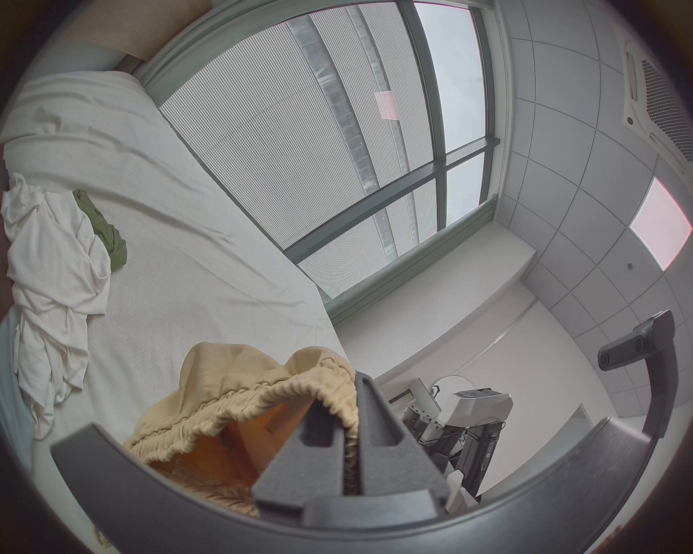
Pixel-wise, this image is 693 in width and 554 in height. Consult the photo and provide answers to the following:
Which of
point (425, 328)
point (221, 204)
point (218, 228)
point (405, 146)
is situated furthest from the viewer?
point (425, 328)

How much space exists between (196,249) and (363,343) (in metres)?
1.867

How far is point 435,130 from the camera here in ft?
4.058

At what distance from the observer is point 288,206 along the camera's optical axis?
49.23 inches

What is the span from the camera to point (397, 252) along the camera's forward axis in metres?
2.005

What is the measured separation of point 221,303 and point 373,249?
153.6 centimetres

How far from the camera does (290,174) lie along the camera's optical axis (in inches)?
43.19

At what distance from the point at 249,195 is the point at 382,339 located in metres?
1.821

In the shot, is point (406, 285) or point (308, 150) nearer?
point (308, 150)

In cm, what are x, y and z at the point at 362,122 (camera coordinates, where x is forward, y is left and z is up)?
(102.9, -10.9, 104.3)

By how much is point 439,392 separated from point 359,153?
9.129ft

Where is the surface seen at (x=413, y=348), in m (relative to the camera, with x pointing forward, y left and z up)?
(1.854, -0.715, -0.751)

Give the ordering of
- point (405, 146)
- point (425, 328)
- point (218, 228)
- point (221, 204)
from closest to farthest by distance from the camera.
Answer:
point (218, 228), point (221, 204), point (405, 146), point (425, 328)

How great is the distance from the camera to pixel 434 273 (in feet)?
6.993

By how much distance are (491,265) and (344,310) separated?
1879mm

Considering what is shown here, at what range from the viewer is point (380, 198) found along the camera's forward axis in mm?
1448

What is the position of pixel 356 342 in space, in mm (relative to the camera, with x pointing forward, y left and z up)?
(2031, -119, -722)

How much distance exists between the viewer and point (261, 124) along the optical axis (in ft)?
2.658

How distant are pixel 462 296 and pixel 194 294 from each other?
7.540 ft

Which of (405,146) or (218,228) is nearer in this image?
(218,228)

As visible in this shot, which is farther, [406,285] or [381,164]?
[406,285]

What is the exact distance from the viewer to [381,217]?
5.196 feet

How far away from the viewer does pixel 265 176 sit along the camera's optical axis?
1029 millimetres
